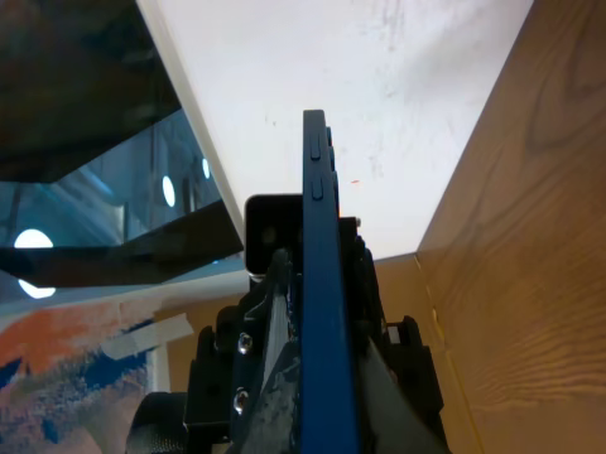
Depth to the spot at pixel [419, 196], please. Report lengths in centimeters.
around 69.4 centimetres

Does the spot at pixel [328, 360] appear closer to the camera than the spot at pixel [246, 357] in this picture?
yes

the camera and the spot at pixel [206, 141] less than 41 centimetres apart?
no

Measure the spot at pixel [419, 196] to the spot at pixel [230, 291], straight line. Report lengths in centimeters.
around 48.1 centimetres

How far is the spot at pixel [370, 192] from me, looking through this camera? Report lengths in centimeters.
around 65.7 centimetres

